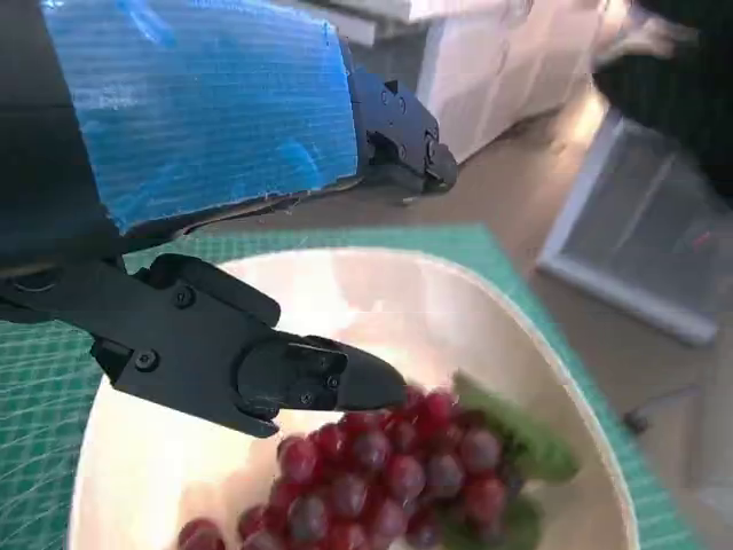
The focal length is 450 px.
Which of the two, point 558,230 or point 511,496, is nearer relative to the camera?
point 511,496

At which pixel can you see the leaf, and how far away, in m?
(517, 434), 0.216 m

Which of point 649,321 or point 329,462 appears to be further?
point 649,321

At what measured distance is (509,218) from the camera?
2.021 metres

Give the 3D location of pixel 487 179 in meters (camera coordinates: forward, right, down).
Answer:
(2.288, 0.624, -0.503)

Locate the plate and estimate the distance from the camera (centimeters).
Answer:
(368,297), 31.2 centimeters

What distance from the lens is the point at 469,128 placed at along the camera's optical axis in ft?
7.189

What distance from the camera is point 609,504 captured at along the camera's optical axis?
0.657 feet

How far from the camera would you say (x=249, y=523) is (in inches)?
7.84

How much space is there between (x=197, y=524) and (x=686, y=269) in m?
1.681

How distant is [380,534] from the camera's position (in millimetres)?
186

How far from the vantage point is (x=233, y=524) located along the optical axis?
21.4 cm

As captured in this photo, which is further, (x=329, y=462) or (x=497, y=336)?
(x=497, y=336)

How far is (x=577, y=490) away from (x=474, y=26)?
1841 millimetres

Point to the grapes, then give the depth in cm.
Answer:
[388,482], 19.4 cm

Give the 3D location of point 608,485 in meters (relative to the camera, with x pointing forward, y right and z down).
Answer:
(0.205, 0.112, 0.096)

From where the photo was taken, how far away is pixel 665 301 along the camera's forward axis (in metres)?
1.530

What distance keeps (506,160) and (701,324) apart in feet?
4.378

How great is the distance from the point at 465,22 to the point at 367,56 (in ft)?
1.228

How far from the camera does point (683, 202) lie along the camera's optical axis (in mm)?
1345
